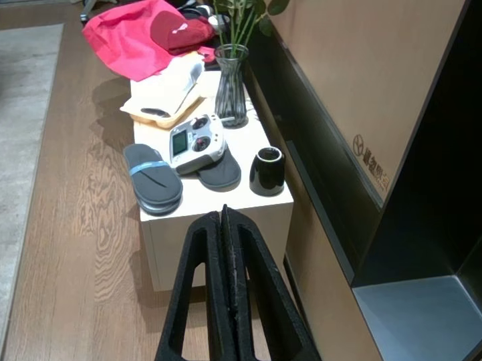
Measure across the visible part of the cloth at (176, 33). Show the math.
Actual size ~ 22.1 cm
Endpoints: (150, 27), (207, 40)
Size in the image = sqrt((207 - 150)**2 + (40 - 27)**2) = 58 px
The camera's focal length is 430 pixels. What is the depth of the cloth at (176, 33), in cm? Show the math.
Distance = focal length * actual size / size in the image = 430 * 22.1 / 58 = 163.8 cm
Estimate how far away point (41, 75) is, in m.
2.443
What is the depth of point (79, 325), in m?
1.329
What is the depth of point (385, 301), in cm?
87.9
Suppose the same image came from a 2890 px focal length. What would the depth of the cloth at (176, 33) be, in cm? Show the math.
Distance = focal length * actual size / size in the image = 2890 * 22.1 / 58 = 1101.2 cm
